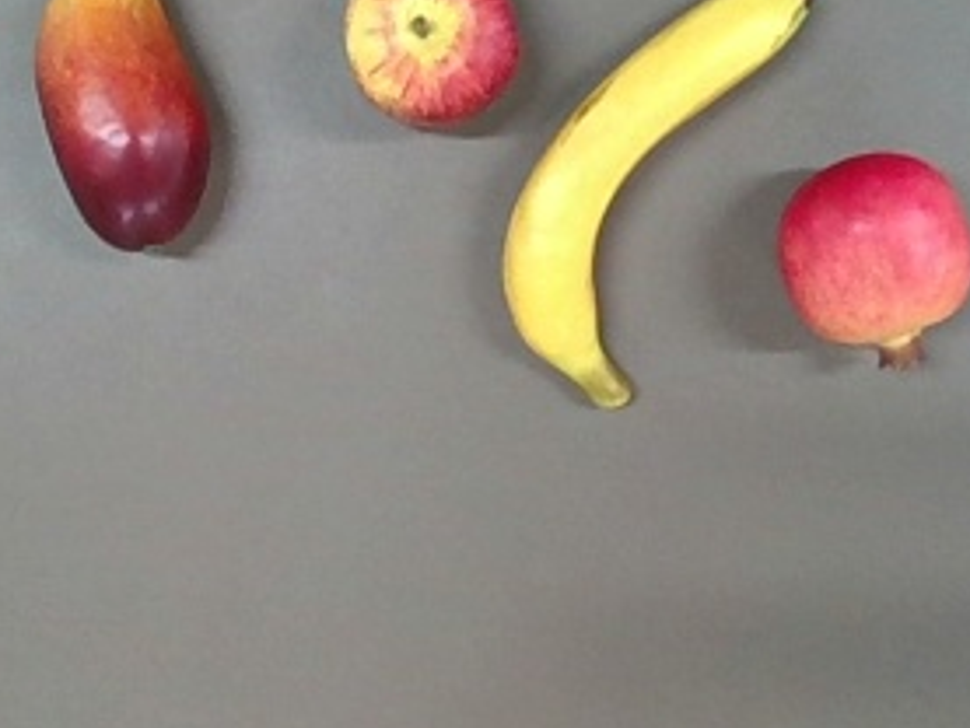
### Suppose someone at the camera is told the pomegranate is leftward of the apple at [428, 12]. Were they told the truth? Return JSON.
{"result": "no"}

### Suppose a straight sweep across the picture passes the apple and then the pomegranate. Does it end on the left or right side? Return JSON.
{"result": "right"}

### Between the banana and the image centre, which has the smaller pixel x-coordinate, the object or the centre? Return JSON.
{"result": "the centre"}

